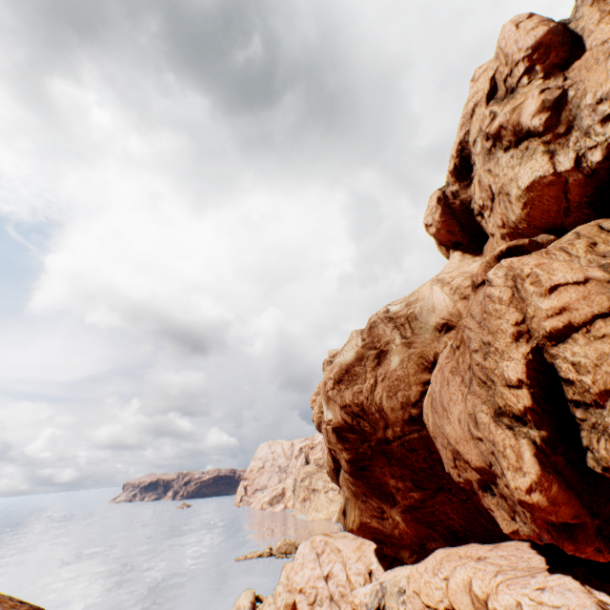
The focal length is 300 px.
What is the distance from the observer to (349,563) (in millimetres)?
24875

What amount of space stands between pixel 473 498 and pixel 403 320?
1094cm

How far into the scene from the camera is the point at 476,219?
17.8 meters

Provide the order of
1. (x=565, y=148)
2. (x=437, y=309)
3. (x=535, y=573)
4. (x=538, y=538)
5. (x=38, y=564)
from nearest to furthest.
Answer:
1. (x=538, y=538)
2. (x=565, y=148)
3. (x=535, y=573)
4. (x=437, y=309)
5. (x=38, y=564)

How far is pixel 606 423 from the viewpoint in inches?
271

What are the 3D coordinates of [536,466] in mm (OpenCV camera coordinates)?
(5574, 3896, 7355)

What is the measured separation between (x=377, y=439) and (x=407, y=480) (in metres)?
3.16

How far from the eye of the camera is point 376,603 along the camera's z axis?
19.3 metres

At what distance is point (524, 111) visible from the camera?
37.1 feet

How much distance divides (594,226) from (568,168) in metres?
2.35

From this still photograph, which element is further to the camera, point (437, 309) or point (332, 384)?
point (332, 384)

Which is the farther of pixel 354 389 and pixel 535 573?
pixel 354 389

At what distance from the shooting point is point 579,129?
33.9ft

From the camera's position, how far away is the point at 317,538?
28.5 meters

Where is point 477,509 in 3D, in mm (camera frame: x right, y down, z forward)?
(10003, 11888, 17734)

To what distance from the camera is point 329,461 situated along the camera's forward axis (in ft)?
82.5

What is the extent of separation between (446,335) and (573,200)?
856 centimetres

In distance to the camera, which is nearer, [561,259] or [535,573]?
[561,259]

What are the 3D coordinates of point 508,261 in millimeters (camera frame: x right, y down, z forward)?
(6255, -1333, 9375)

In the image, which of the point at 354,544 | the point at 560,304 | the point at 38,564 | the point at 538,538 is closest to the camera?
the point at 560,304

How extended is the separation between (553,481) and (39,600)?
77.6m

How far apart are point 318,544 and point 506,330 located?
2933cm

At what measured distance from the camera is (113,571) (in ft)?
200
